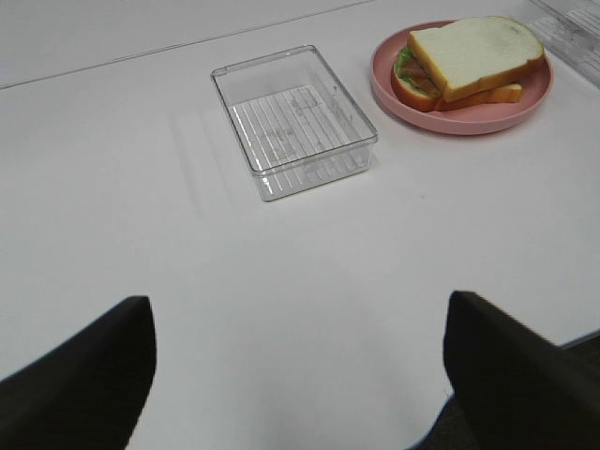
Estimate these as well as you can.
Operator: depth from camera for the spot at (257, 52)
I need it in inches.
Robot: 25.9 in
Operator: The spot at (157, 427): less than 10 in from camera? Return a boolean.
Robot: false
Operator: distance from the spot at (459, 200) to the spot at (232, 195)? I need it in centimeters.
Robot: 23.0 cm
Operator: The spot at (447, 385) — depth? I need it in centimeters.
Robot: 34.5 cm
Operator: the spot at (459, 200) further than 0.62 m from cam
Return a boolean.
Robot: false
